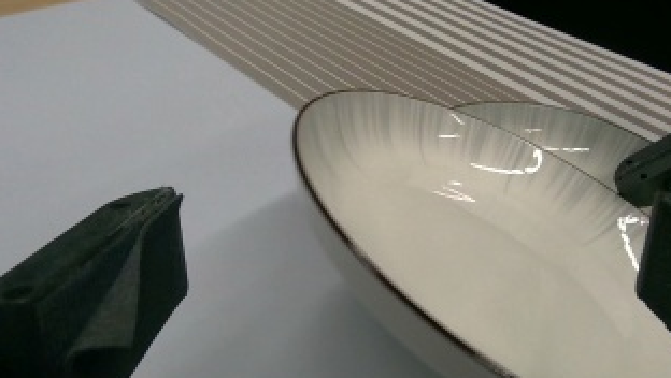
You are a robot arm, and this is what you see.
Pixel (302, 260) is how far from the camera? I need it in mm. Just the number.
225

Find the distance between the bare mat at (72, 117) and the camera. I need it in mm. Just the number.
290

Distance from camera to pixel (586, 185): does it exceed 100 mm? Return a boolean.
true

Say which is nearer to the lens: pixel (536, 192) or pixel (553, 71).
pixel (536, 192)

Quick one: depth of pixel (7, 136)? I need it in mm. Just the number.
273

